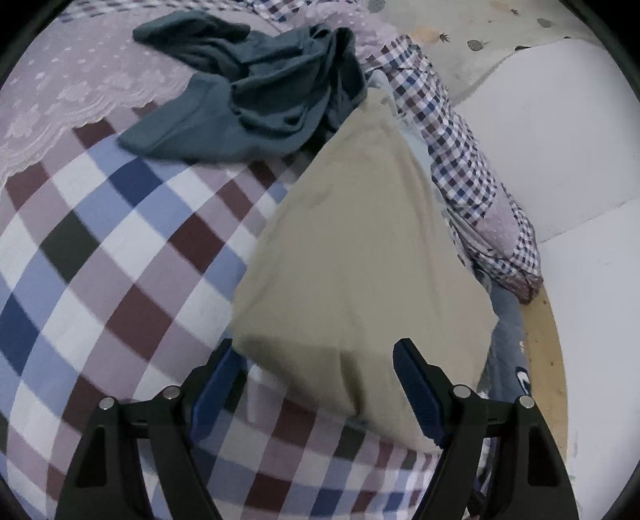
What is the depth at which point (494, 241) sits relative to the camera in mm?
756

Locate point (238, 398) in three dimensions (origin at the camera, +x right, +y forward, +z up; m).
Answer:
(-0.040, 0.114, -0.063)

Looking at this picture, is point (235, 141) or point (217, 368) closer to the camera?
point (217, 368)

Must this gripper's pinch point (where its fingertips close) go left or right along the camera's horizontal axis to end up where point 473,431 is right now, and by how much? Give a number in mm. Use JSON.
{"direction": "right", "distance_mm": 44}

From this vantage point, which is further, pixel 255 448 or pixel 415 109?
pixel 415 109

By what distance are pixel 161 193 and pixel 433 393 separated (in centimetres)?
16.1

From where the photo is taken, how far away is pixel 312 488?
0.119m

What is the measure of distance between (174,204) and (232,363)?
9.3 cm

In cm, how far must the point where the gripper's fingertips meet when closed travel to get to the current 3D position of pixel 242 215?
9.2

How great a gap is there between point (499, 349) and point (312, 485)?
3.169 ft

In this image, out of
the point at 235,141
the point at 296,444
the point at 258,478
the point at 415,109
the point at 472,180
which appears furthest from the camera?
the point at 472,180

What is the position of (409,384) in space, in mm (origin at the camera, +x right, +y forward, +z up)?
(39, 92, -45)

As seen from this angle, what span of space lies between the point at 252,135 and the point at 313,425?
21.3 cm

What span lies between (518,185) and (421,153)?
1.082 metres

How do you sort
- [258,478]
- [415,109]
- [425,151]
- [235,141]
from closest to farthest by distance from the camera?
[258,478]
[235,141]
[425,151]
[415,109]

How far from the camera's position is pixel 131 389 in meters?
0.078

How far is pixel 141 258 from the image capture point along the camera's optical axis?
99 mm

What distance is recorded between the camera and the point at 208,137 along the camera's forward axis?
139 millimetres

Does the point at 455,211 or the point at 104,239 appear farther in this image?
the point at 455,211

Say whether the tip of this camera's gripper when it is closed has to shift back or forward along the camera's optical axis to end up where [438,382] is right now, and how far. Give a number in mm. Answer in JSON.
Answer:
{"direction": "back", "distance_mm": 55}

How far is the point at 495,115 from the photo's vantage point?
719mm

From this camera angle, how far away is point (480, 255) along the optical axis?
827 mm

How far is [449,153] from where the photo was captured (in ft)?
1.930

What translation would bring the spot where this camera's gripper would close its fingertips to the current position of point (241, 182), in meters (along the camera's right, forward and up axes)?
(-0.052, 0.031, 0.102)

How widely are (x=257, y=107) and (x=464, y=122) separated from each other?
0.920 metres

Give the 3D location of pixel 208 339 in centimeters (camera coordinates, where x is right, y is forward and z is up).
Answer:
(-5.3, 11.3, -3.1)

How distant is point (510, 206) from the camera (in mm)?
767
